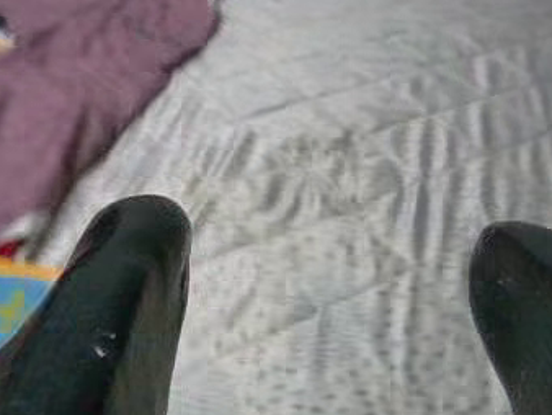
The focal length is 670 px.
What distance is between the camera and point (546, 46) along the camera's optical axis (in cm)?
94.3

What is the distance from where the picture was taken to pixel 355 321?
1.749 feet

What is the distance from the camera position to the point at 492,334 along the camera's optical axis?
0.097 metres

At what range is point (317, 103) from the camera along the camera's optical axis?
798 mm

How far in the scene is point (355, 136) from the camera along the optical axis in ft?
2.446

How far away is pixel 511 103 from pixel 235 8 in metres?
0.437

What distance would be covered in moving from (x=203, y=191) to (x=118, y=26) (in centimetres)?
36.3

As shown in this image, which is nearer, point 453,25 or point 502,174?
point 502,174

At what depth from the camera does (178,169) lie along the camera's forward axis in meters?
0.687

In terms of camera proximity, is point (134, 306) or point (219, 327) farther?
point (219, 327)

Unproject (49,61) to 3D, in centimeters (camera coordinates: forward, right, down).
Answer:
(82.0, -27.7, -17.9)

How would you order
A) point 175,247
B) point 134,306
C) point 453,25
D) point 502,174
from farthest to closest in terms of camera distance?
point 453,25, point 502,174, point 175,247, point 134,306

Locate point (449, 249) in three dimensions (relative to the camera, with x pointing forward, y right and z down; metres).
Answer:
(0.602, 0.158, 0.038)

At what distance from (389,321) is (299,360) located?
0.083 meters

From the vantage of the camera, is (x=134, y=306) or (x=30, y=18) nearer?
(x=134, y=306)

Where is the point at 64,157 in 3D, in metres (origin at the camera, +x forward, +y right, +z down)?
(0.649, -0.205, -0.048)

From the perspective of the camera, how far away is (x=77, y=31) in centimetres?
88.2

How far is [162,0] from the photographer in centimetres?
96.8

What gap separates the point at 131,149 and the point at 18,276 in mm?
211

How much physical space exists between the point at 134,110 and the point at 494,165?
402mm

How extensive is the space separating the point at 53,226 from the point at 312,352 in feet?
0.876

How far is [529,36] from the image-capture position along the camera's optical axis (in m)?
0.971

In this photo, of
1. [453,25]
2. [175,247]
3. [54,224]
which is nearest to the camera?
[175,247]
